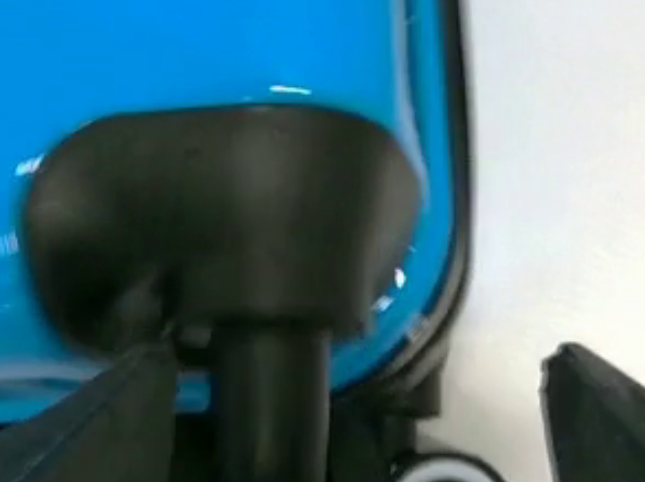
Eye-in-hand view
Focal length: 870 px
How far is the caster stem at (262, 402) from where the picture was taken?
Looks like 0.161 m.
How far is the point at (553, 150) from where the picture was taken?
Looks like 0.385 m.
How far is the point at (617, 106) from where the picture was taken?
Looks like 0.385 m.
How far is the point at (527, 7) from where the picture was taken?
Looks like 0.408 m.
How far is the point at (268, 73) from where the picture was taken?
Looks like 0.173 m.
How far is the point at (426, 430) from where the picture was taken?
Looks like 0.362 m.
